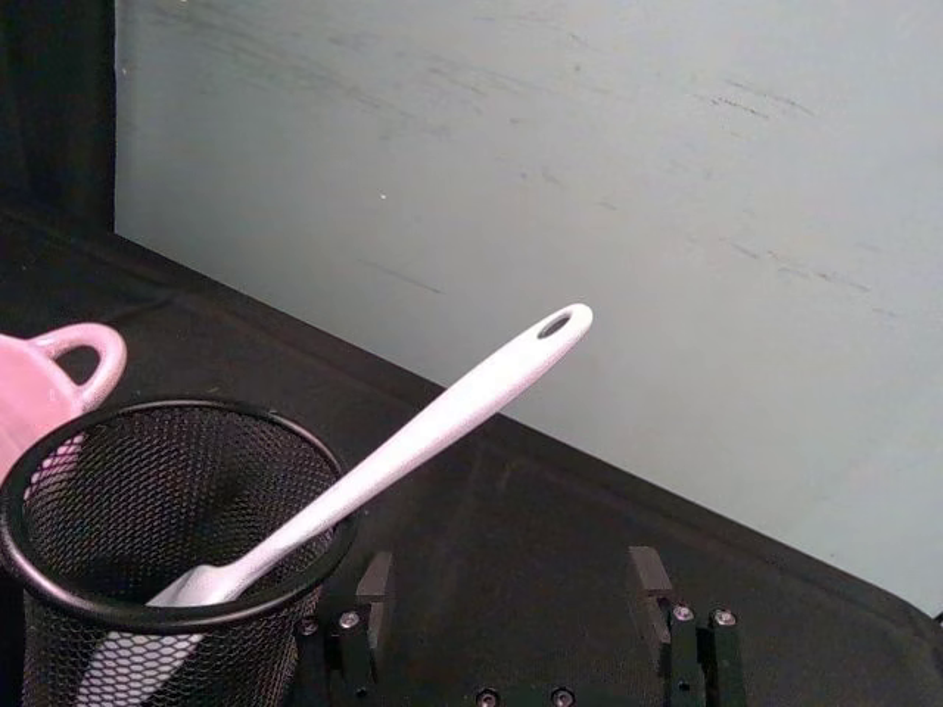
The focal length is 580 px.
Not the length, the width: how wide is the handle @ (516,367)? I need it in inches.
It measures about 0.4 in.

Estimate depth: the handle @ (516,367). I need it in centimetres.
15.8 cm from the camera.

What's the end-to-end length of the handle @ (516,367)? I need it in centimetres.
I'd say 12.4 cm.

